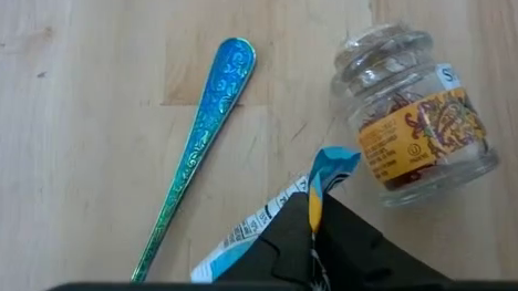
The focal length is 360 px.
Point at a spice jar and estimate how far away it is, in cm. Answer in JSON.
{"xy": [412, 116], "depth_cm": 10.9}
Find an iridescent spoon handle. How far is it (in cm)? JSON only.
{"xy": [235, 58], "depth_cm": 15.2}
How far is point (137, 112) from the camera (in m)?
0.151
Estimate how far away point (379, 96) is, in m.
0.118
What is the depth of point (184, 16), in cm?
16.0
